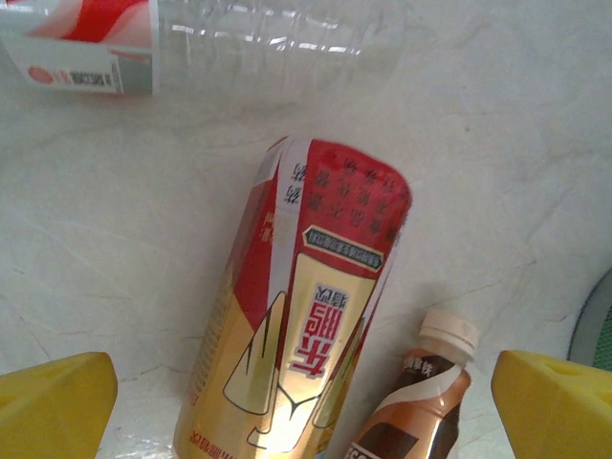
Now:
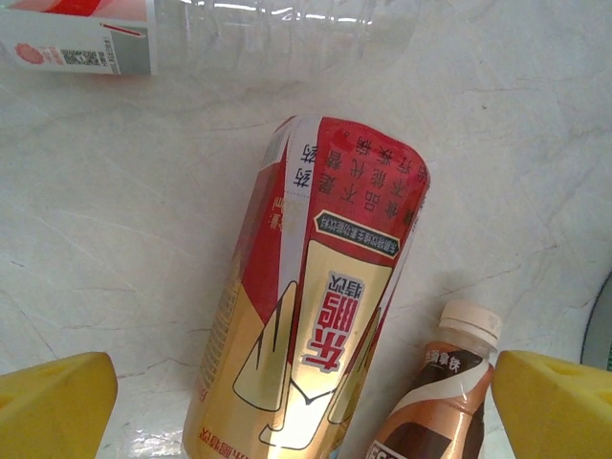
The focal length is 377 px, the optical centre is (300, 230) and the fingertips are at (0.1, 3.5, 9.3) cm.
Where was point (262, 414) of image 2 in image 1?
[251, 418]
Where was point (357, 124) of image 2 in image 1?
[344, 146]
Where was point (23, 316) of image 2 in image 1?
[21, 322]
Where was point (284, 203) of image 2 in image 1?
[275, 218]
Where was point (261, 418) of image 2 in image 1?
[249, 421]
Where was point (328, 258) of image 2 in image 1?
[315, 270]
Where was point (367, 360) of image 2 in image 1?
[351, 367]
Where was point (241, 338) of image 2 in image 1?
[232, 344]
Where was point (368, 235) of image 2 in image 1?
[353, 249]
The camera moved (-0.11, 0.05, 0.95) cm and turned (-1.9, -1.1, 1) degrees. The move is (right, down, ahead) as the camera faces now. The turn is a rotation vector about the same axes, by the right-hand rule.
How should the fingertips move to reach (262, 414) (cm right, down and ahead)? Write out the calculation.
In image 1: (251, 418)
Lens distortion: small
Without the rotation = (251, 418) rotated by (1.9, 1.1, -1) degrees = (262, 403)
Shift in y = 403 - 414 = -11 px
Pixels from centre = 403 - 230 = 173 px
Depth = (focal length × move down - pixels from centre × move ahead) / shift = (377 × 0.05 - 173 × 0.95) / (-11) = (18.85 - 164.35) / (-11) = -145.5 / (-11) = 13.2 cm
Right of the camera = (x - centre x) × depth / focal length = (262 - 300) × 13.2 / 377 = -1.3 cm
Down from the camera = (y - centre y) × depth / focal length = (414 - 230) × 13.2 / 377 = 6.4 cm
From the fingertips = (right, down, depth) - fingertips = (-1.3, 6.4, 13.2) - (0.1, 3.5, 9.3) = (-1.4, 2.9, 3.9) cm
Between the fingers? no
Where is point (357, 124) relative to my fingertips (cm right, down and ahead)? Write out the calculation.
In image 1: (344, 146)
Lens distortion: small
Without the rotation = (344, 146) rotated by (1.9, 1.1, -1) degrees = (350, 132)
Shift in y = 132 - 124 = 8 px, too small to triangulate
Depth ≈ 13.5 cm
Right of the camera = (x - centre x) × depth / focal length = (357 - 300) × 13.5 / 377 = 2.0 cm
Down from the camera = (y - centre y) × depth / focal length = (124 - 230) × 13.5 / 377 = -3.8 cm
From the fingertips = (right, down, depth) - fingertips = (2.0, -3.8, 13.5) - (0.1, 3.5, 9.3) = (1.9, -7.3, 4.2) cm
Between the fingers? no
